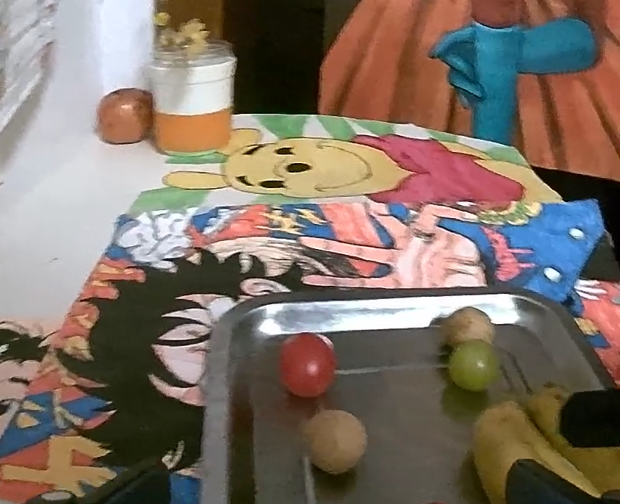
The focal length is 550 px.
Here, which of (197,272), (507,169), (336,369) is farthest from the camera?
(507,169)

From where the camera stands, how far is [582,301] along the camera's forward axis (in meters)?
0.331

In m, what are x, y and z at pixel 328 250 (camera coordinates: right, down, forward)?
(0.013, -0.001, 0.371)

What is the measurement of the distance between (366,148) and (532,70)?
1.243 ft

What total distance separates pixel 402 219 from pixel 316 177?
0.124 meters

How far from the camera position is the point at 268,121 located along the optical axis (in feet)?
1.978

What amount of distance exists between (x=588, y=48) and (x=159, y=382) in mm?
766

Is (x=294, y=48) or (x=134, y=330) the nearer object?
(x=134, y=330)

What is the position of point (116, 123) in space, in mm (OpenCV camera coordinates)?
(-203, -140, 541)

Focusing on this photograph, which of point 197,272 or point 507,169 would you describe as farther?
point 507,169

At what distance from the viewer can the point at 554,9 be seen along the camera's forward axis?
27.14 inches

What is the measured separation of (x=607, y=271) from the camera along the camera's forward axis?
13.84 inches

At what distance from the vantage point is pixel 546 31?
2.330 feet

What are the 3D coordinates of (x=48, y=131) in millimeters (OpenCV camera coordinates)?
(-259, -127, 491)

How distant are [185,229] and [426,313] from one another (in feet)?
0.611

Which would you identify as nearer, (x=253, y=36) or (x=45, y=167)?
(x=45, y=167)

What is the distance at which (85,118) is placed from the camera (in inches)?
22.04

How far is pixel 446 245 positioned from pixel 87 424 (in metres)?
0.257

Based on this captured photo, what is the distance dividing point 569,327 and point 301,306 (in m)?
0.154

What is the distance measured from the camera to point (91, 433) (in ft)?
0.746

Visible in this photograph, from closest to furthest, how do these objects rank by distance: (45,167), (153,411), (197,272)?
(153,411)
(197,272)
(45,167)

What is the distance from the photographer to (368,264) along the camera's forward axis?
361 mm

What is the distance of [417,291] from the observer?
313 millimetres
